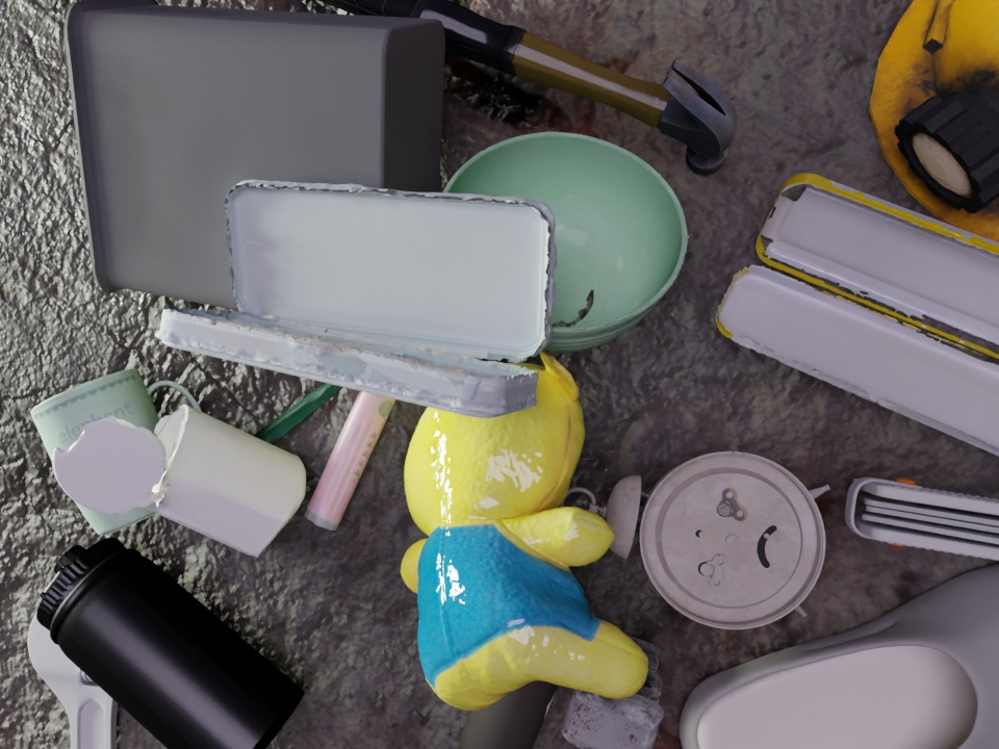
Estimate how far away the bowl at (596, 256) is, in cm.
60.0
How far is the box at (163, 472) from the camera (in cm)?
63.4
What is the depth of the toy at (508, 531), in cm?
55.7
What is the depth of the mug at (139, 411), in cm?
69.8
